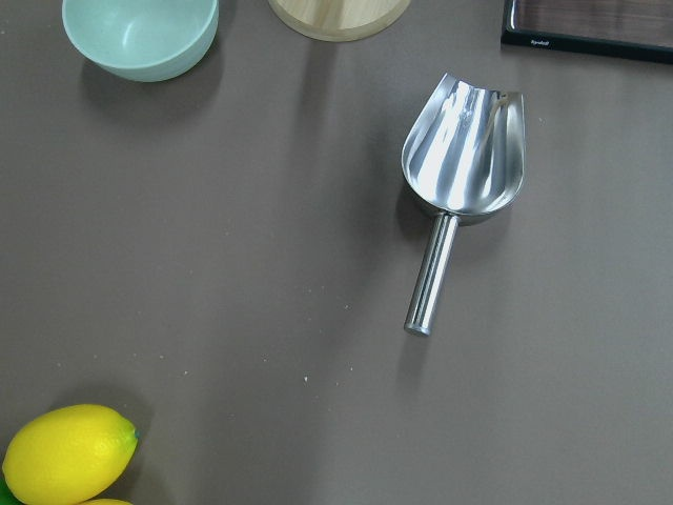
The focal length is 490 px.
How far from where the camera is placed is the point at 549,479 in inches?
14.39

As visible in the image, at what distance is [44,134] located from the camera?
45.0 cm

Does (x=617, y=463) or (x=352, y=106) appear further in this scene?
(x=352, y=106)

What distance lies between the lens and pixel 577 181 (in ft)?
1.373

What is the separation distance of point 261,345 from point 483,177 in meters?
0.227

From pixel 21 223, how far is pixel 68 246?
5.1cm

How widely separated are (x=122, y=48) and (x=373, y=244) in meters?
0.301

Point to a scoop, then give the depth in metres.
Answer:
(460, 158), 0.404 metres

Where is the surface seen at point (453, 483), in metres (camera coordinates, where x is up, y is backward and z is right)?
(-0.176, -0.368, 0.088)

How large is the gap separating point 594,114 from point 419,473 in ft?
1.121

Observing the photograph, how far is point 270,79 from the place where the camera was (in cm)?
45.3

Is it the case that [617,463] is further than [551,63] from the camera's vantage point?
No

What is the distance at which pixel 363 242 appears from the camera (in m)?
0.414

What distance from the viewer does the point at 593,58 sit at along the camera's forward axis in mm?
445

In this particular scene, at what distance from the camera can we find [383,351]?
0.392 meters

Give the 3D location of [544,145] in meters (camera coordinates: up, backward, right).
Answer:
(0.093, -0.427, 0.181)

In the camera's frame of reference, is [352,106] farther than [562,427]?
Yes

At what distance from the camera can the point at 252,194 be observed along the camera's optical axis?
1.404 feet
